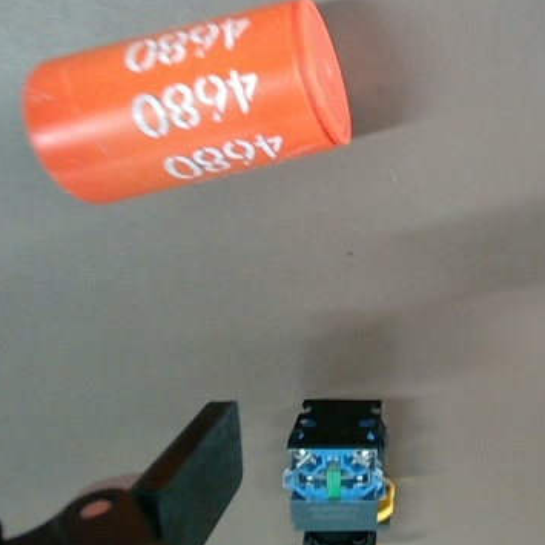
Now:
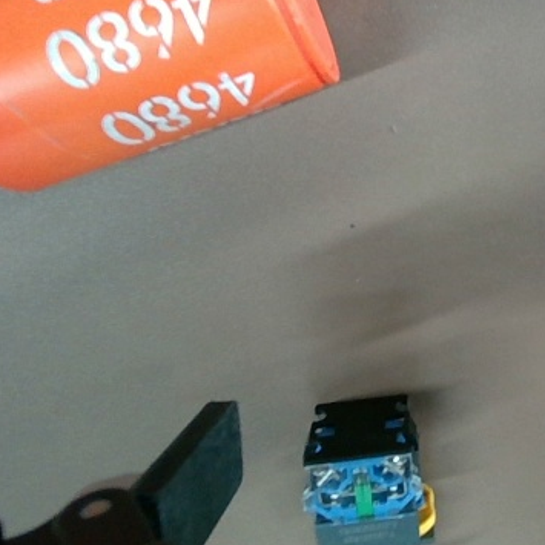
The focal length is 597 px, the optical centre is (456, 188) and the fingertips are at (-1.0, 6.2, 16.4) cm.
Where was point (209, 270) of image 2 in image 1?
[229, 277]
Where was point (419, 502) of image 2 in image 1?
[380, 493]
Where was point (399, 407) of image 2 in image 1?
[374, 410]
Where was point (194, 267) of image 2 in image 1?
[217, 274]
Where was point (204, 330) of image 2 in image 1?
[218, 326]
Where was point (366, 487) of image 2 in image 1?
[337, 473]
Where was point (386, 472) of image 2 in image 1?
[354, 462]
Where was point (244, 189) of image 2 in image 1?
[265, 216]
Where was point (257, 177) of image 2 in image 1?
[276, 208]
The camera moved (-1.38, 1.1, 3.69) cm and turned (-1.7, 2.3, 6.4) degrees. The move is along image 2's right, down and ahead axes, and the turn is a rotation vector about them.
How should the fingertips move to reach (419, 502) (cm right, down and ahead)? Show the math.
Same point in image 1: (380, 493)
Lens distortion: small
Corrected for the turn = (380, 493) rotated by (1.7, -2.3, -6.4) degrees = (390, 480)
Parallax in x = 390 − 419 = -29 px
Pixels from centre = 390 − 456 = -66 px
Depth = (focal length × move right − pixels from centre × move ahead) ÷ parallax = (597 × (-1.38) − (-66) × 3.69) ÷ (-29) = (-823.86 − (-243.54)) ÷ (-29) = -580.32 ÷ (-29) = 20.0 cm
Right of the camera = (x − centre x) × depth ÷ focal length = (419 − 456) × 20.0 ÷ 597 = -1.2 cm
Down from the camera = (y − centre y) × depth ÷ focal length = (502 − 188) × 20.0 ÷ 597 = 10.5 cm
From the fingertips = (right, down, depth) − fingertips = (-1.2, 10.5, 20.0) − (-1.0, 6.2, 16.4) = (-0.2, 4.3, 3.6) cm
Between the fingers? no
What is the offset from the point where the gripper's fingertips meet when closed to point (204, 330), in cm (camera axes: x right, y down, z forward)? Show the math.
Same point in image 1: (218, 326)
Lens distortion: small
Corrected for the turn = (218, 326) rotated by (1.7, -2.3, -6.4) degrees = (208, 337)
Parallax in y = 337 − 330 = 7 px, too small to triangulate
Depth ≈ 19.0 cm
Right of the camera = (x − centre x) × depth ÷ focal length = (204 − 456) × 19.0 ÷ 597 = -8.0 cm
Down from the camera = (y − centre y) × depth ÷ focal length = (330 − 188) × 19.0 ÷ 597 = 4.5 cm
From the fingertips = (right, down, depth) − fingertips = (-8.0, 4.5, 19.0) − (-1.0, 6.2, 16.4) = (-7.0, -1.7, 2.6) cm
Between the fingers? no
